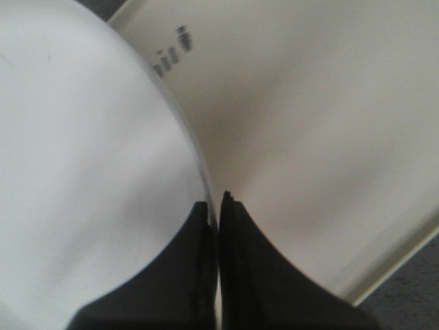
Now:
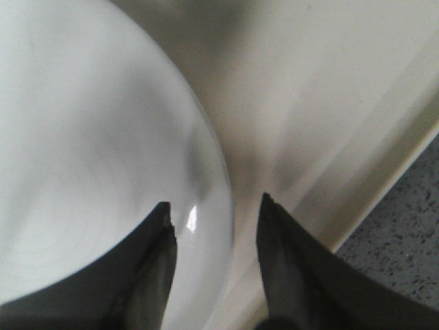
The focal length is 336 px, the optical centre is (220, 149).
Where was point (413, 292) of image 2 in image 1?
out of view
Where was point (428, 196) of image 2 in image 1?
out of view
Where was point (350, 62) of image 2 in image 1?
out of view
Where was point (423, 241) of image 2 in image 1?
out of view
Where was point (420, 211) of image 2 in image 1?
out of view
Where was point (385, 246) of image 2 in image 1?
out of view
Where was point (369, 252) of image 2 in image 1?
out of view
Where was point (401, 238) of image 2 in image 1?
out of view
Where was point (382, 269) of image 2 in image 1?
out of view
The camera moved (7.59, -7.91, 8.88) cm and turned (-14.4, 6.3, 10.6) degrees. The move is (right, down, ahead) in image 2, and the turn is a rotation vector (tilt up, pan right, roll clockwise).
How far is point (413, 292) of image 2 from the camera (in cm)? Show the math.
Match in image 1: out of view, so can't triangulate
Depth ≈ 14.4 cm
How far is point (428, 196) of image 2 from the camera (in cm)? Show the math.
Match in image 1: out of view, so can't triangulate
Depth ≈ 13.7 cm
